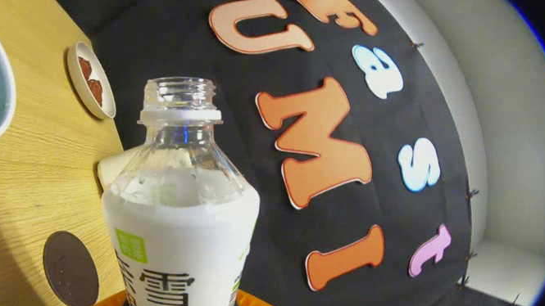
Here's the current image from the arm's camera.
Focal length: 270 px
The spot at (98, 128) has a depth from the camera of 390 mm.
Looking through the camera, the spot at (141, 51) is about 625 mm away.
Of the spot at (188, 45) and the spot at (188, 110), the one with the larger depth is the spot at (188, 45).
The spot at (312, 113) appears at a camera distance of 698 mm.
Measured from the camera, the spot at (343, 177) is 695 mm away.
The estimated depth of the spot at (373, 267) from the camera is 706 mm.
